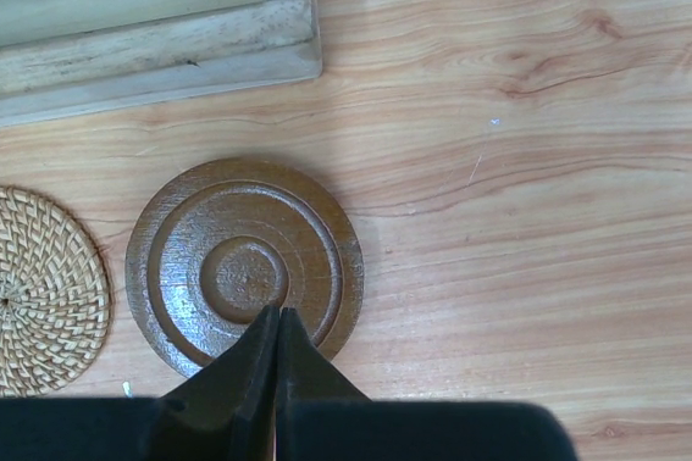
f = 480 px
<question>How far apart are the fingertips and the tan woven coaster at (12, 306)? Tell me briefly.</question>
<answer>My estimate: 15.9 cm.</answer>
